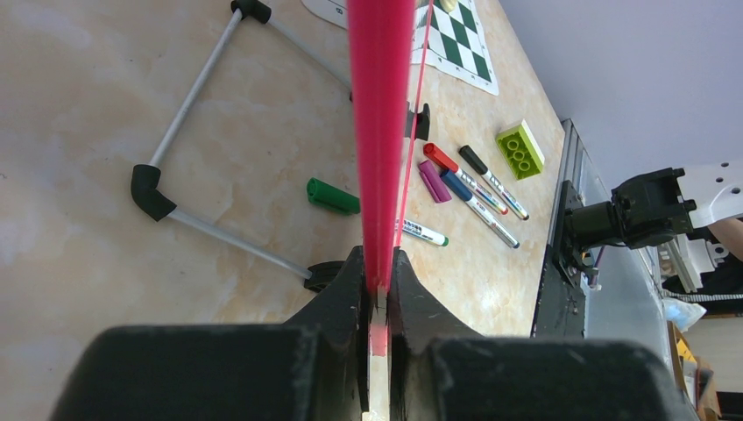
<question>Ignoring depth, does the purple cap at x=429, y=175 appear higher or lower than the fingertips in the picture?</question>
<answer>higher</answer>
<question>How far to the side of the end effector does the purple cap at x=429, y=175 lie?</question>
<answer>4.6 cm right</answer>
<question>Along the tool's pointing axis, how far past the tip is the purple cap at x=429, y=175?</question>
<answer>approximately 16.0 cm</answer>
